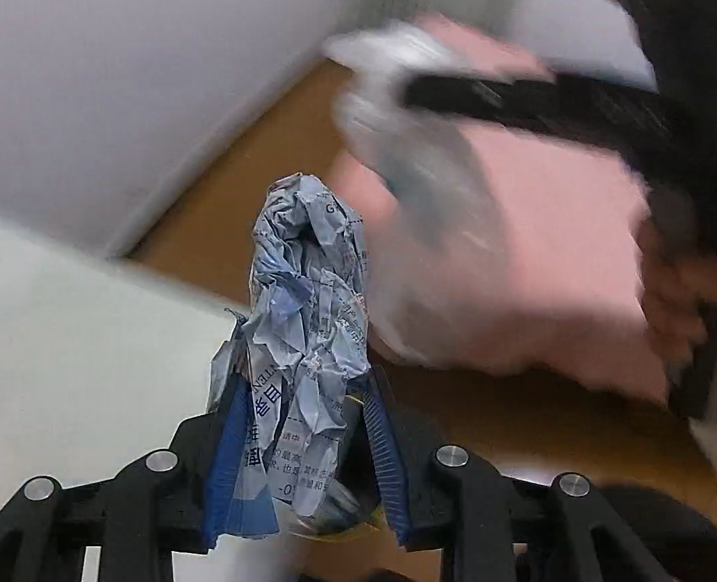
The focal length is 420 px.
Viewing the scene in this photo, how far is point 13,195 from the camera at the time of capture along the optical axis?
49.8 cm

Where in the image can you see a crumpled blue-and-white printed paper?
[307, 301]

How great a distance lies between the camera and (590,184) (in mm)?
894

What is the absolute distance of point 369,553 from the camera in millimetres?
694

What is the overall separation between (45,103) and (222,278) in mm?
622

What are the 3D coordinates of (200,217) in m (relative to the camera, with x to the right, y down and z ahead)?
(-0.460, -0.217, 1.139)

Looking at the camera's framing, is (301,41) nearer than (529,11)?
Yes

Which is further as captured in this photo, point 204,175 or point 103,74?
point 204,175

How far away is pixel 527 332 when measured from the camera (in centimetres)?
72.0

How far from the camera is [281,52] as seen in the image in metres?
1.461

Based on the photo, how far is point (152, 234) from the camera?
1.053 m

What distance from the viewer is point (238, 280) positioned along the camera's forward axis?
102.9 cm

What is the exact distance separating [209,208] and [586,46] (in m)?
2.762

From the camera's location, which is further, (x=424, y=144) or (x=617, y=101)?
(x=424, y=144)

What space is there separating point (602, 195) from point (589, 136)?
932 mm

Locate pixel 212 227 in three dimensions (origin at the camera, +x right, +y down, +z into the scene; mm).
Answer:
(-418, -185, 1128)

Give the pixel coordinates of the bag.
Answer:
(406, 118)

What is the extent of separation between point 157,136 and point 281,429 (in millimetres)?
1004

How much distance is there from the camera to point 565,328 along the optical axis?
725 millimetres
